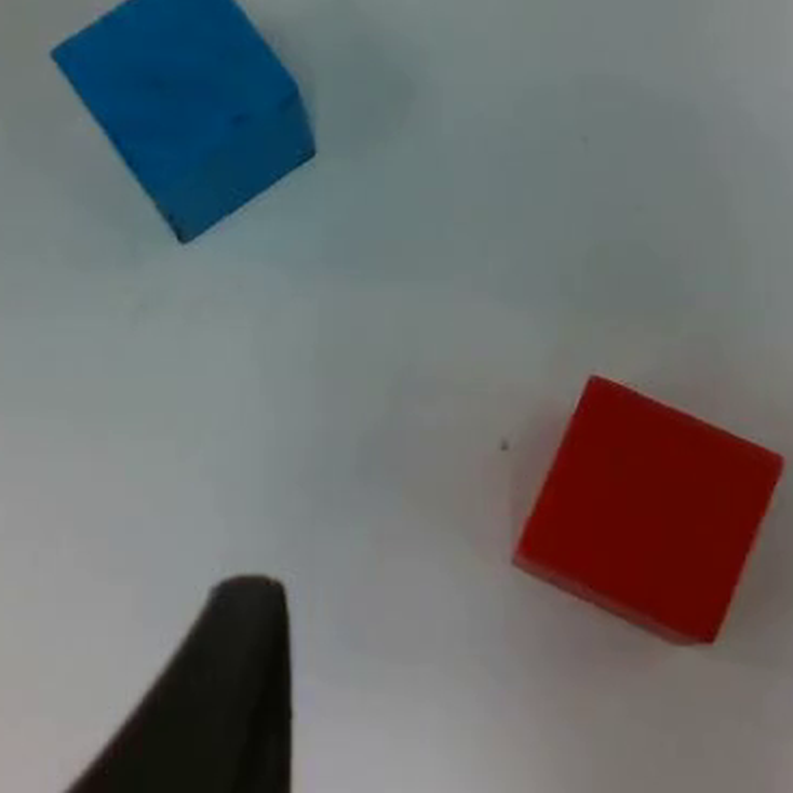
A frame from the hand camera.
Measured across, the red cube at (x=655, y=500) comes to 4.8 centimeters.
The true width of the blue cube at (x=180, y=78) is 4.8 centimeters.
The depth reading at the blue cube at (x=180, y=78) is 35.1 centimeters.
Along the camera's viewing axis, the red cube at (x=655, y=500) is 31.1 centimeters out.
